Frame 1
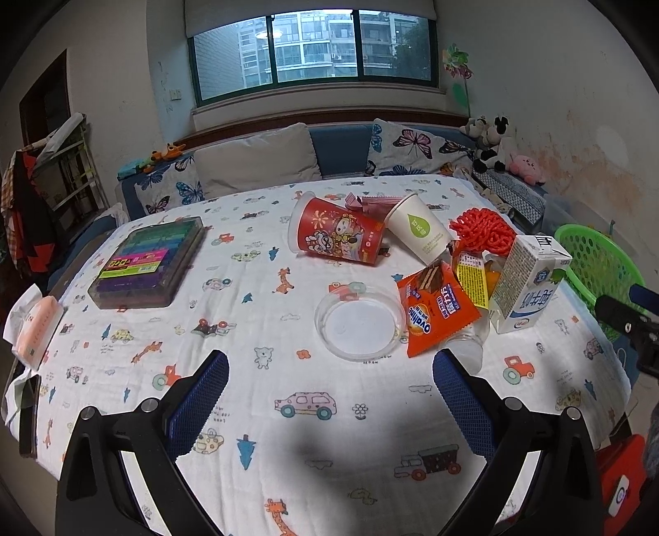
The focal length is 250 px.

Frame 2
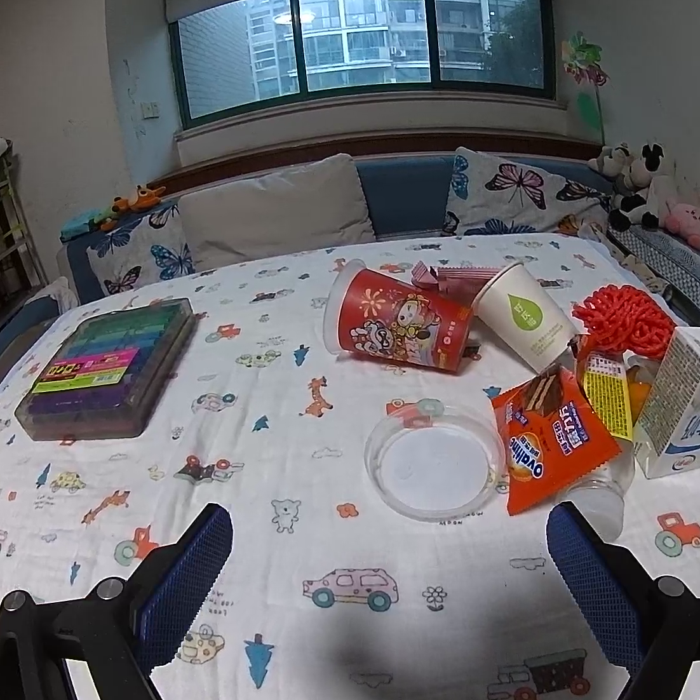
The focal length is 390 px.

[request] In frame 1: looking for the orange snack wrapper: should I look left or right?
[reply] Right
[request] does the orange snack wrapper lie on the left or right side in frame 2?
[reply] Right
